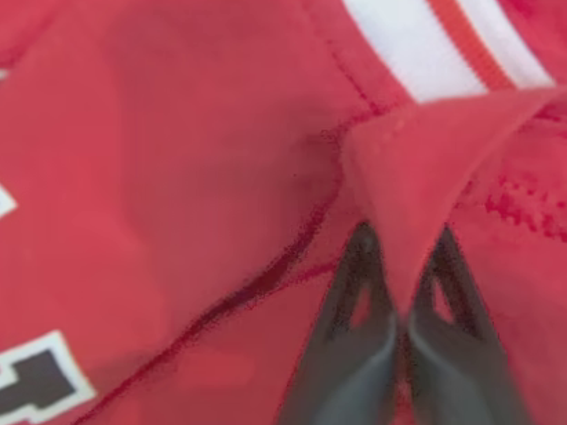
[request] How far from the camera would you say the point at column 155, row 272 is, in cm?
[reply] Approx. 11.8 cm.
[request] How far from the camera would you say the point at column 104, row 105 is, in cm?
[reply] Approx. 11.3 cm.
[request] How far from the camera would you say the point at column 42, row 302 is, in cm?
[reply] Approx. 12.1 cm.
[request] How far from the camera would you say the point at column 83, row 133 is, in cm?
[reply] Approx. 11.6 cm.
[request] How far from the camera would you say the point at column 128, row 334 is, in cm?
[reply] Approx. 12.1 cm.
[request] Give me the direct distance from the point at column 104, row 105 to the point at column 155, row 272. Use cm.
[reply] Approx. 2.8 cm.
